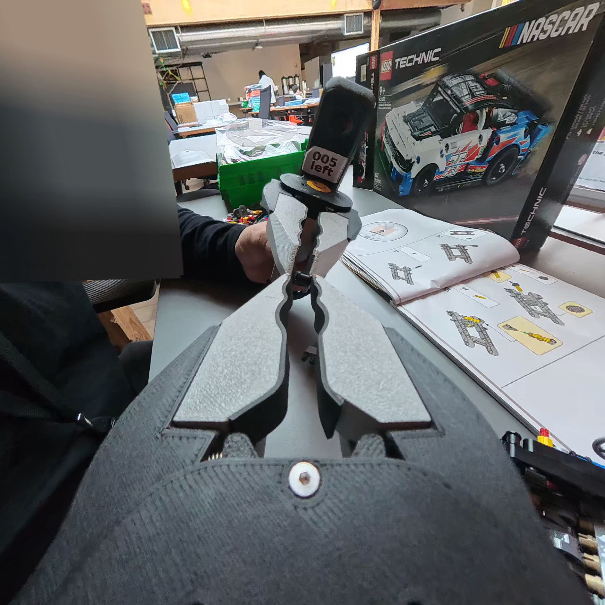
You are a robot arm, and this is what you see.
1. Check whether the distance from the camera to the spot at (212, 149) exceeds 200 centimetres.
No
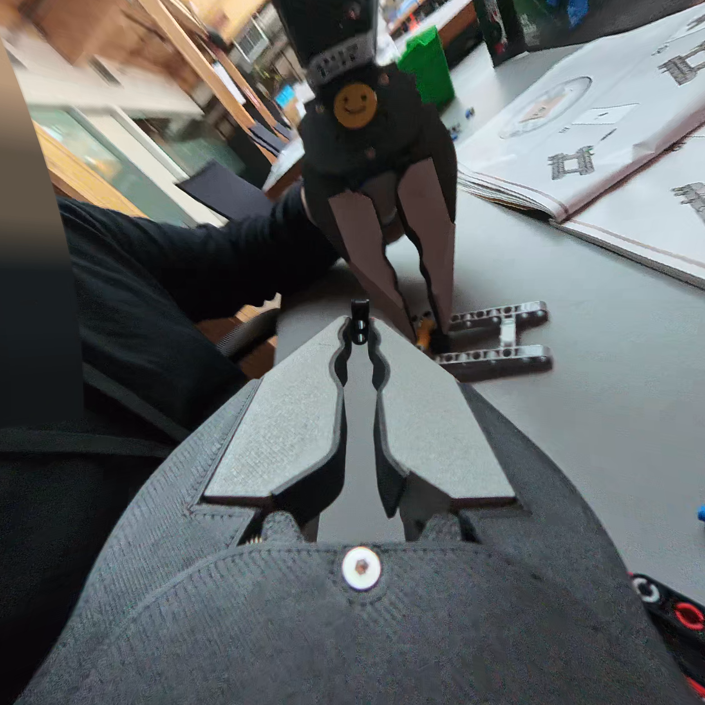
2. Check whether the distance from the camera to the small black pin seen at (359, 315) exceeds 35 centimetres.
No
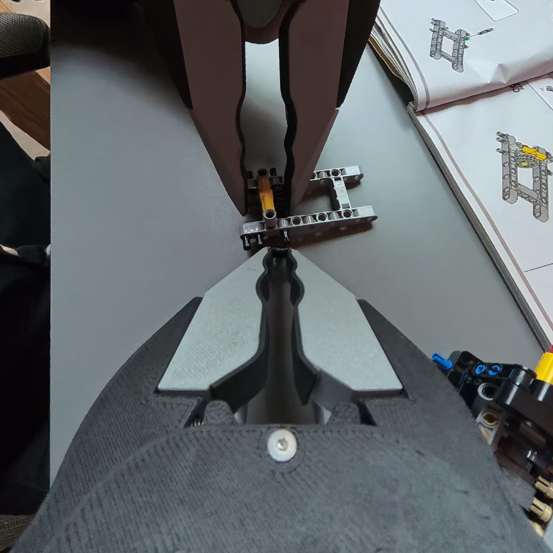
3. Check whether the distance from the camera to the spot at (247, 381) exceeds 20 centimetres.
No
